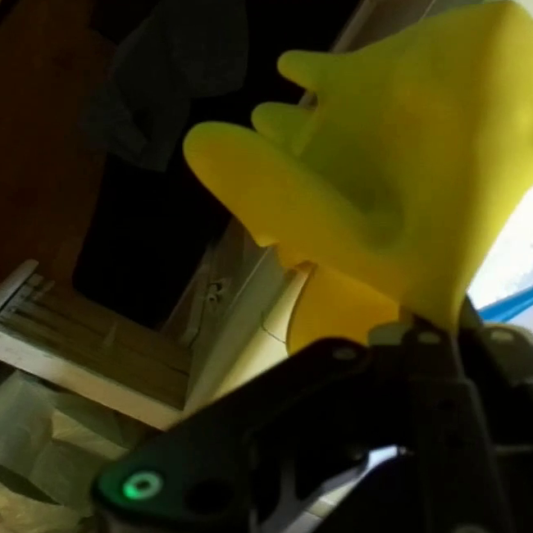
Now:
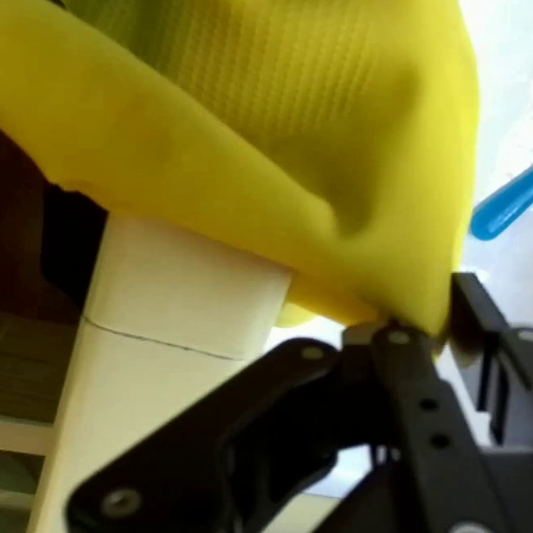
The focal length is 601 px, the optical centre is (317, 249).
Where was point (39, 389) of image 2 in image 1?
[141, 372]
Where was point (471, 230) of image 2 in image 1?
hidden
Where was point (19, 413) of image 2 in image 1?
[130, 385]
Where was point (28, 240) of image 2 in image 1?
[65, 251]
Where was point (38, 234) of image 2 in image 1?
[76, 249]
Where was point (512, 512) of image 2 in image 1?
on the gripper
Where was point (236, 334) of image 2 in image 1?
hidden
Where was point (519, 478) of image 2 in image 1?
on the gripper
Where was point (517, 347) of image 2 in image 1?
on the gripper
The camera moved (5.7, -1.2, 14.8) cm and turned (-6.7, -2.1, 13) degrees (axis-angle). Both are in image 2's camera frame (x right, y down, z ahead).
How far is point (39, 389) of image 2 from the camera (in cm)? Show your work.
In image 1: (141, 372)
Lens distortion: small
Corrected for the turn = (141, 372) rotated by (6.7, 2.1, -13) degrees = (191, 333)
Shift in x = 191 - 39 = 152 px
Pixels from centre = 191 - 317 = -126 px
Depth = (focal length * move right - pixels from centre * move ahead) / shift = (601 * 5.7 - (-126) * 14.8) / 152 = (3425.7 - (-1864.8)) / 152 = 5290.5 / 152 = 34.8 cm
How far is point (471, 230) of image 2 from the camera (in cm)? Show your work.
In image 1: hidden, so can't triangulate
Estimated depth: about 38.5 cm
